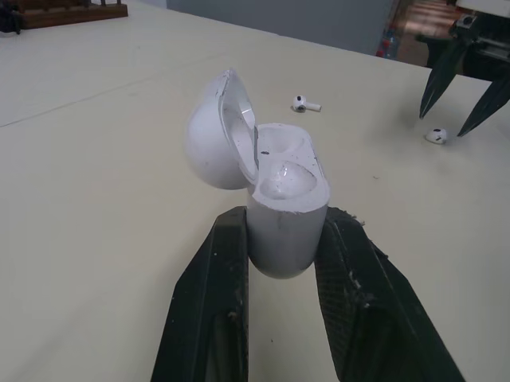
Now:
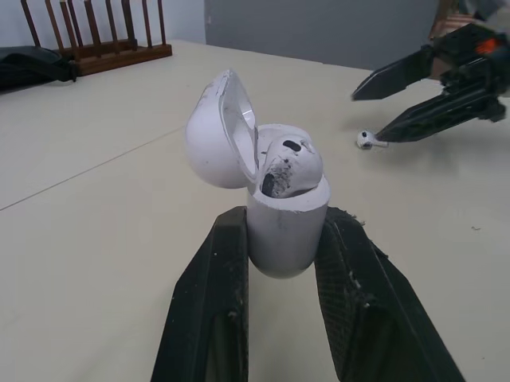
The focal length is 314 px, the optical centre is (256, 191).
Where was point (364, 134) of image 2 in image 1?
[299, 98]
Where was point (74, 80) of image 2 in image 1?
[18, 33]
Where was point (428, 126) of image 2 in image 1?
moved
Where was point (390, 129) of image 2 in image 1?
moved
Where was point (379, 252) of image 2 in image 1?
on the gripper
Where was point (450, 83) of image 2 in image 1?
moved
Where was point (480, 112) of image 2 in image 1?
moved
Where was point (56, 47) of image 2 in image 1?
out of view
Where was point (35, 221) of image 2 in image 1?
out of view
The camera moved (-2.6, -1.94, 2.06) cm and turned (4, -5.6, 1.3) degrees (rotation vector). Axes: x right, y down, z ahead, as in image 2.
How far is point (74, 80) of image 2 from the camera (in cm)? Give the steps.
Match in image 1: (18, 33)
Lens distortion: small
With the camera's turn undone = (18, 33) rotated by (-4, 5.6, -1.3) degrees = (66, 73)
Shift in x = 66 - 74 = -8 px, too small to triangulate
Depth ≈ 46.5 cm
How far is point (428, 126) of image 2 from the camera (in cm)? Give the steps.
Match in image 1: it moved, so can't triangulate
Depth ≈ 22.7 cm
